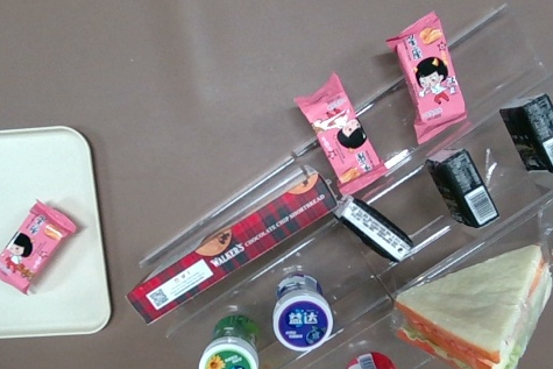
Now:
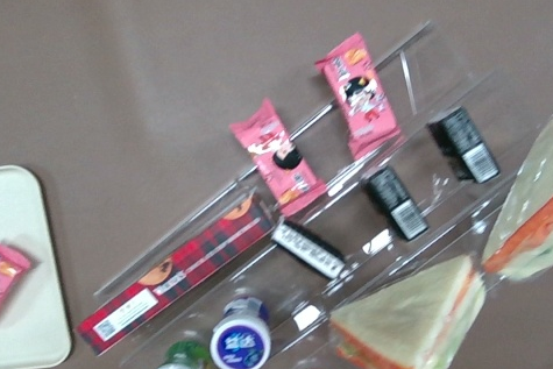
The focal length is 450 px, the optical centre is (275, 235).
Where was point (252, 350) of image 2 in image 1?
[314, 327]
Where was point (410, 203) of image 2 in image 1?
[483, 188]
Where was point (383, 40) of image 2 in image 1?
[453, 22]
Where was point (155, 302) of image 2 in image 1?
[211, 273]
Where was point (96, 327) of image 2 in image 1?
[148, 295]
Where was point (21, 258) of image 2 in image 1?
[67, 222]
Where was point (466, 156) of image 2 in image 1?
[545, 144]
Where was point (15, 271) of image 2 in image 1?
[61, 235]
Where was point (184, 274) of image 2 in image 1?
[243, 246]
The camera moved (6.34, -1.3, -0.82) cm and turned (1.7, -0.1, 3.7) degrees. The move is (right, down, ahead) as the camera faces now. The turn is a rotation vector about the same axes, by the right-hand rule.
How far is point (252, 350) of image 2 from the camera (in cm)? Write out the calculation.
In image 1: (314, 327)
Lens distortion: small
Corrected for the turn = (314, 327) rotated by (-1.7, 0.1, -3.7) degrees = (321, 338)
Shift in x = 321 − 252 = 69 px
Pixels from centre = 321 − 275 = 46 px
Depth = (focal length × move right − pixels from centre × move ahead) ÷ shift = (450 × 6.34 − 46 × (-0.82)) ÷ 69 = (2853 − (-37.72)) ÷ 69 = 2890.72 ÷ 69 = 41.9 cm
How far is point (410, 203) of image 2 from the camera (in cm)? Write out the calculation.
In image 1: (483, 188)
Lens distortion: small
Corrected for the turn = (483, 188) rotated by (-1.7, 0.1, -3.7) degrees = (480, 188)
Shift in x = 480 − 410 = 70 px
Pixels from centre = 480 − 275 = 205 px
Depth = (focal length × move right − pixels from centre × move ahead) ÷ shift = (450 × 6.34 − 205 × (-0.82)) ÷ 70 = (2853 − (-168.1)) ÷ 70 = 3021.1 ÷ 70 = 43.2 cm
